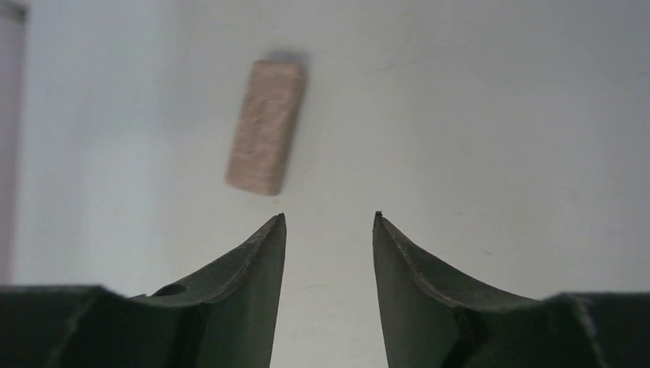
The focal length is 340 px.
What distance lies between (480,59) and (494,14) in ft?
0.160

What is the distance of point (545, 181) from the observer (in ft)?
1.038

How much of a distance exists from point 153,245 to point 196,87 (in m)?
0.240

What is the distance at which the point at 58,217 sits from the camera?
607 mm

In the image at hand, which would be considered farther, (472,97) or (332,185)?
(332,185)

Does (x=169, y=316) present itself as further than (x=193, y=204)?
No

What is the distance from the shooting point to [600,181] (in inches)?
11.78

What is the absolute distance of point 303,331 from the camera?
40.0 cm

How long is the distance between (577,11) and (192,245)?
51.9cm

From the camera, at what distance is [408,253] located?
0.327ft

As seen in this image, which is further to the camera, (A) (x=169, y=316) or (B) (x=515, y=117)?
(B) (x=515, y=117)

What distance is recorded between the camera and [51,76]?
2.163 ft

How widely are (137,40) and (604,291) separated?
703 millimetres

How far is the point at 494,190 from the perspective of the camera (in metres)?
0.333

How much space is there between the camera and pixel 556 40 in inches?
12.78

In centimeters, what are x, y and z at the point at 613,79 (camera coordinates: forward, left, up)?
(30.3, -26.2, 9.5)

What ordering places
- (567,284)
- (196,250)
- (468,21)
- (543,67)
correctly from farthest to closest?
(196,250) > (468,21) > (543,67) > (567,284)

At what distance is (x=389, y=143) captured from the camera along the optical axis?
0.380 m

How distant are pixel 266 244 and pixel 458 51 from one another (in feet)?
1.115

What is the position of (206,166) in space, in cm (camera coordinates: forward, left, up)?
(48.2, 16.6, 2.4)

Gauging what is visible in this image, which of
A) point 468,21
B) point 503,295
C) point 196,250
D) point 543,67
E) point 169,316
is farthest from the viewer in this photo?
point 196,250

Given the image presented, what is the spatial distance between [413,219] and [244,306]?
11.96 inches

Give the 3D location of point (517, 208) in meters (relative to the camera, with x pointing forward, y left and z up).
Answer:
(0.323, -0.185, -0.024)
